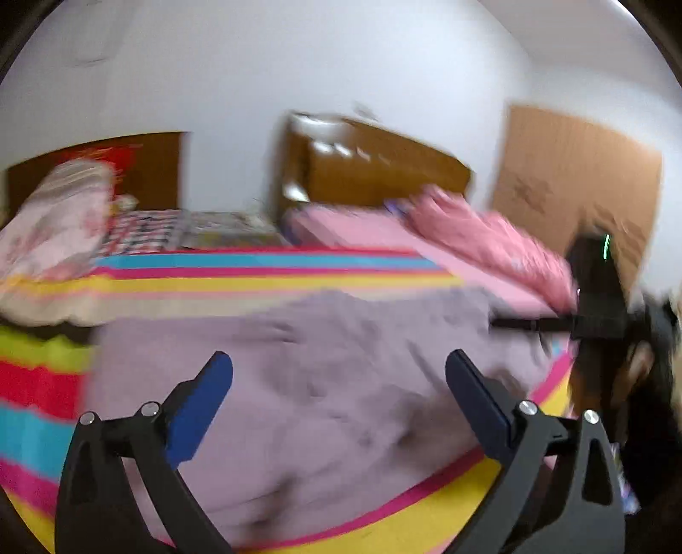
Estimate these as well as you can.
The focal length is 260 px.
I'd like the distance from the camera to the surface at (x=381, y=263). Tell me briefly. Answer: About 0.60 metres.
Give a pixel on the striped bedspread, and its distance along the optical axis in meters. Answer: (x=255, y=281), 0.41 metres
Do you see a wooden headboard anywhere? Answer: Yes
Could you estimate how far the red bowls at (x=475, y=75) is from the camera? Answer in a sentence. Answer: No red bowls in view, so I can't say.
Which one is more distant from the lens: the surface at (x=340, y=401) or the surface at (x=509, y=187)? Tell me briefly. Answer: the surface at (x=509, y=187)
